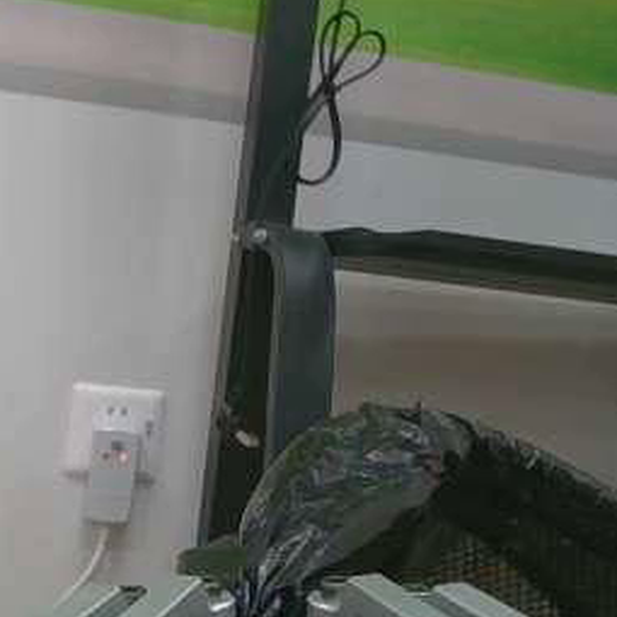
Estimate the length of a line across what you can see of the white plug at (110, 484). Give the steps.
True size ≈ 8.4 cm
Edge pixels: (106, 523), (117, 432)
Size in pixels = √((117 - 106)² + (523 - 432)²) = 92 px
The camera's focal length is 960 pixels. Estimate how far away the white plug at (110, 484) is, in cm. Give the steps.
Depth = focal length × true size / size in pixels = 960 × 8.4 / 92 = 87.7 cm
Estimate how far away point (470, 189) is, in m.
0.951
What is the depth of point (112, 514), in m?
0.871
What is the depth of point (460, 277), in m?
0.738
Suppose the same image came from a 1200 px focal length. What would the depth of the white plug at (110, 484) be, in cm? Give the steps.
Depth = focal length × true size / size in pixels = 1200 × 8.4 / 92 = 109.6 cm
